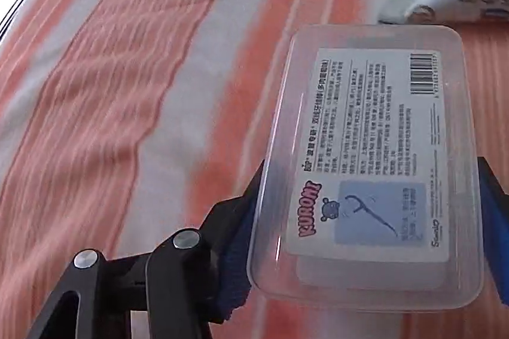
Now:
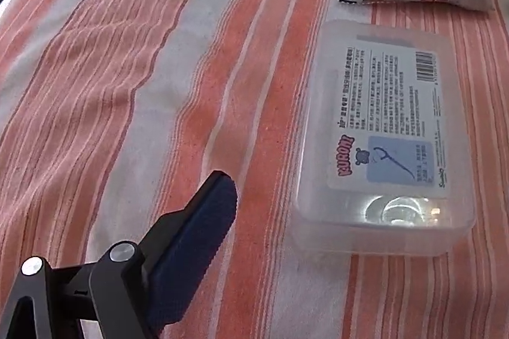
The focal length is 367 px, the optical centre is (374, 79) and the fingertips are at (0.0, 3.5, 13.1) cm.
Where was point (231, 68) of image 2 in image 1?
[250, 116]
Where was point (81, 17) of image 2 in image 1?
[80, 47]
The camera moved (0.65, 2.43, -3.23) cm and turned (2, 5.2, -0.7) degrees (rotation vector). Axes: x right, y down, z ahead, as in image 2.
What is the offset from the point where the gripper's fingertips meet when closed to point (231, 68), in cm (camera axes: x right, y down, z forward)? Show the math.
In image 1: (250, 116)
Lens distortion: small
With the camera's turn undone = (250, 116) rotated by (-2, -5.2, 0.7) degrees = (210, 129)
Parallax in y = 129 - 68 = 61 px
Pixels from centre = 129 - 79 = 50 px
Depth = (focal length · move down - pixels from centre · move ahead) / parallax = (367 · 2.43 - 50 · (-3.23)) / 61 = (891.81 - (-161.5)) / 61 = 1053.31 / 61 = 17.3 cm
Right of the camera ≈ -7.1 cm
Down from the camera ≈ -0.5 cm
From the fingertips = (right, down, depth) - fingertips = (-7.1, -0.5, 17.3) - (0.0, 3.5, 13.1) = (-7.1, -4.0, 4.2) cm
Between the fingers? no
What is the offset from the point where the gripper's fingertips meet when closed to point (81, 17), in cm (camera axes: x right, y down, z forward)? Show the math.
In image 1: (80, 47)
Lens distortion: too large to triangulate
Depth by eye ≈ 17.3 cm
Right of the camera ≈ -18.4 cm
Down from the camera ≈ -3.9 cm
From the fingertips = (right, down, depth) - fingertips = (-18.4, -3.9, 17.3) - (0.0, 3.5, 13.1) = (-18.4, -7.4, 4.2) cm
Between the fingers? no
